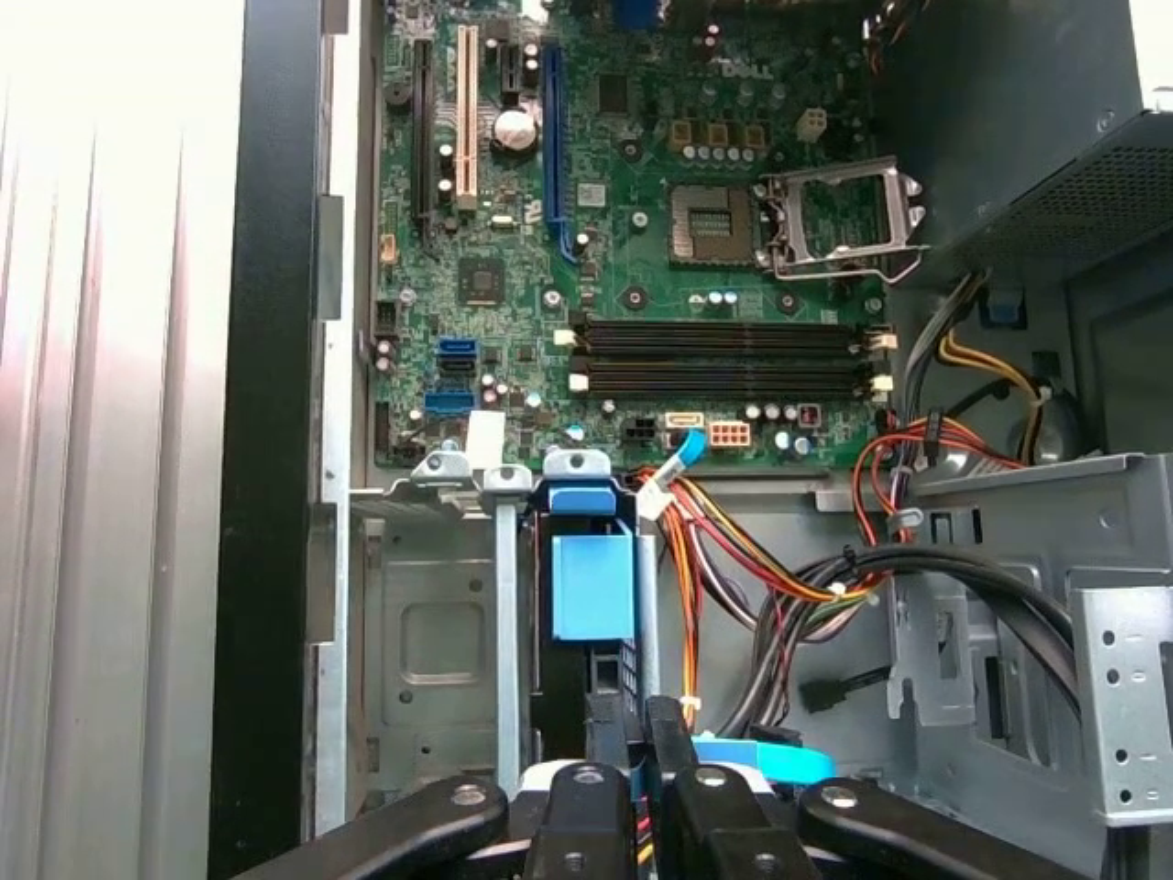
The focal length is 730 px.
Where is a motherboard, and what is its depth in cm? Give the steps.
Position in the image: (596, 279)
Opposite edges: (380, 233), (889, 233)
Size in pixels = 889 - 380 = 509 px
Actual size ~ 23.9 cm
Depth = focal length * actual size / size in pixels = 730 * 23.9 / 509 = 34.3 cm
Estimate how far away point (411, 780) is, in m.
0.313
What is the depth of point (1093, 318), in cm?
35.9
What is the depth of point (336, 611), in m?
0.167
